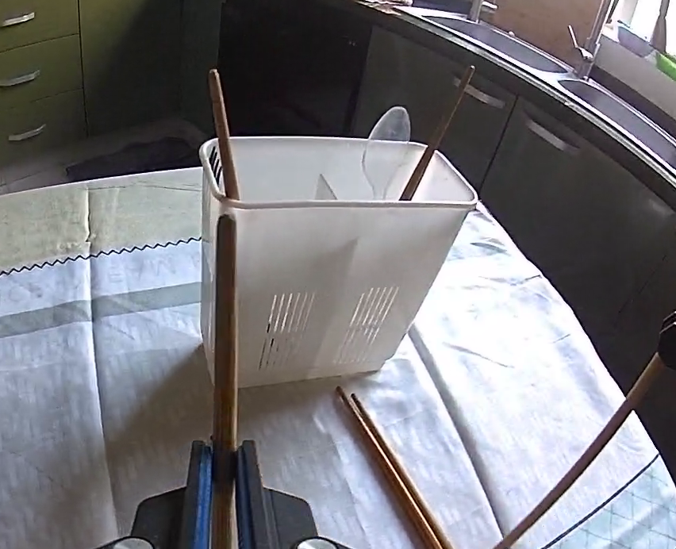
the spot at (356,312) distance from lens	30.1 centimeters
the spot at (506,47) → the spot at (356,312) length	127.7 centimeters
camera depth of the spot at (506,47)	125.7 centimeters
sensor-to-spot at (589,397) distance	41.3 centimeters
